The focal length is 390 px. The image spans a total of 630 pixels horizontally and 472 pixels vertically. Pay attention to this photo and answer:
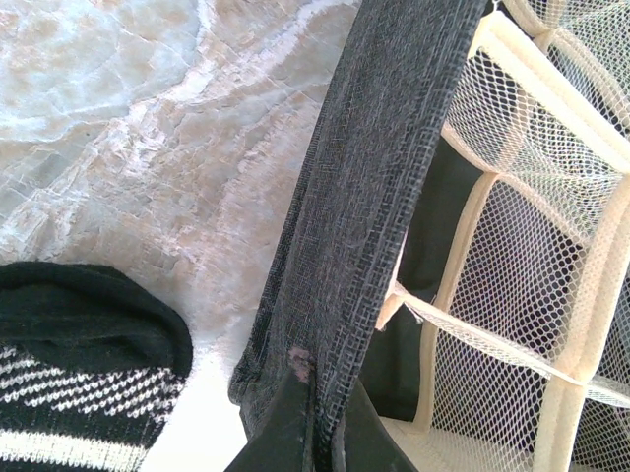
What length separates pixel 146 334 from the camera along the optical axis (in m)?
0.122

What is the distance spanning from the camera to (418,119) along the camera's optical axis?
7.3cm

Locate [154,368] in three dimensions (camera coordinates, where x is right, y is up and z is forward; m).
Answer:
(-0.055, -0.045, 0.131)

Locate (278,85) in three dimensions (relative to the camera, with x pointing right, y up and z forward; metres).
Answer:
(-0.014, 0.060, 0.150)

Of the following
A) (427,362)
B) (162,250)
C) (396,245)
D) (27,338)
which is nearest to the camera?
(396,245)

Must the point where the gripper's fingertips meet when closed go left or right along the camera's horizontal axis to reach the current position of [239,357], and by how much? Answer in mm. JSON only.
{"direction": "left", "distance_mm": 31}

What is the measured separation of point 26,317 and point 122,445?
6.0 cm

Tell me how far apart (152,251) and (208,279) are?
0.075ft

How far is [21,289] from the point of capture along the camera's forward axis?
0.109 m

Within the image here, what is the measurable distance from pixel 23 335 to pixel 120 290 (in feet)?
0.085

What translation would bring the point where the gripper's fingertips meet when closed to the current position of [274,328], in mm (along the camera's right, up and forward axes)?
(-15, 3, 33)

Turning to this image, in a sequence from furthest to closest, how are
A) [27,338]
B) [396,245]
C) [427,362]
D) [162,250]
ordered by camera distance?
1. [427,362]
2. [162,250]
3. [27,338]
4. [396,245]

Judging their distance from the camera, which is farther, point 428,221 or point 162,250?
point 428,221

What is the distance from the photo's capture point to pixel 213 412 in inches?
6.04

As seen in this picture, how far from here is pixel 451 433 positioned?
0.485 ft

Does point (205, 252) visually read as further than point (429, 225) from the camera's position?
No

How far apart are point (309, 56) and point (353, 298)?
116 mm

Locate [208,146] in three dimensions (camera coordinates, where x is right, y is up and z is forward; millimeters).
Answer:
(-39, 34, 143)

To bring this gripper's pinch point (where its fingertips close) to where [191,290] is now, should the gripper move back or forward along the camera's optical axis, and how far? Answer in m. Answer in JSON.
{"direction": "forward", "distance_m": 0.050}

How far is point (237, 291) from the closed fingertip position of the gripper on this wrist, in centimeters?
6.6

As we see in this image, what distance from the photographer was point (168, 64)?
0.446ft

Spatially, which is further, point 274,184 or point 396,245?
point 274,184

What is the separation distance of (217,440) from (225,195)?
0.323ft

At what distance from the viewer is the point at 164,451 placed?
0.148 m

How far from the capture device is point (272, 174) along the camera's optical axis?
153mm

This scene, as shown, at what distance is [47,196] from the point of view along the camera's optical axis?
12.7 cm
